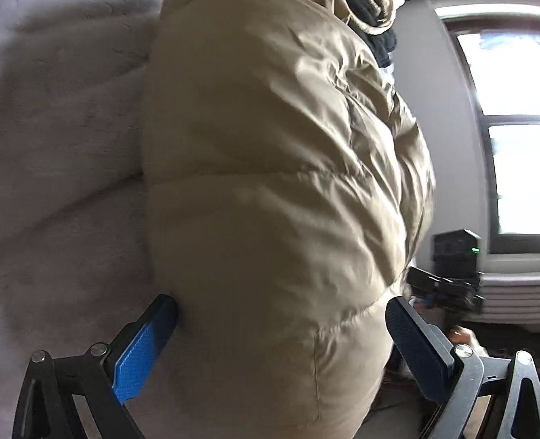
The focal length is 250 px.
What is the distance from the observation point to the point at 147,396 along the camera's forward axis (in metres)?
0.133

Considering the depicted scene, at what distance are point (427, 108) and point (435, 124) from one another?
0.294 ft

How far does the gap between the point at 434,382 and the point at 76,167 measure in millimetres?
220

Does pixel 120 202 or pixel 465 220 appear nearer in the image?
pixel 120 202

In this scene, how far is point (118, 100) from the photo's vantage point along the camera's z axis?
0.488ft

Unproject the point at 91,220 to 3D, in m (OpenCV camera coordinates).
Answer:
(-0.119, 0.000, 0.134)

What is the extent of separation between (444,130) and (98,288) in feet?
3.916

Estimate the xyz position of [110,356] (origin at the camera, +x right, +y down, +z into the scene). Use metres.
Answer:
(-0.057, 0.048, 0.065)

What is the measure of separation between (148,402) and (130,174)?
17.1 centimetres

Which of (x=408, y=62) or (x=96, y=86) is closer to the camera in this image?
(x=96, y=86)

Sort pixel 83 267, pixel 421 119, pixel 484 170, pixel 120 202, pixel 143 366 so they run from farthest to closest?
1. pixel 421 119
2. pixel 484 170
3. pixel 120 202
4. pixel 83 267
5. pixel 143 366

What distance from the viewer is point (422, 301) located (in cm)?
26.4

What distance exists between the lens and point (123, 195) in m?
0.155

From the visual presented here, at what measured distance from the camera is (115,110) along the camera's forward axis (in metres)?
0.147

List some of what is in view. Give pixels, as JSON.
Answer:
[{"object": "beige puffer jacket", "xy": [278, 150]}, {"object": "radiator", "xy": [539, 296]}, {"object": "bright window", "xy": [539, 110]}, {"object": "pale lilac bed cover", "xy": [55, 150]}]

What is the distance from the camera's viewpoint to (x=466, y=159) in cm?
78.3

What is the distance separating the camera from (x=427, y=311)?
260mm

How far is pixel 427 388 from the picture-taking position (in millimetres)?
62
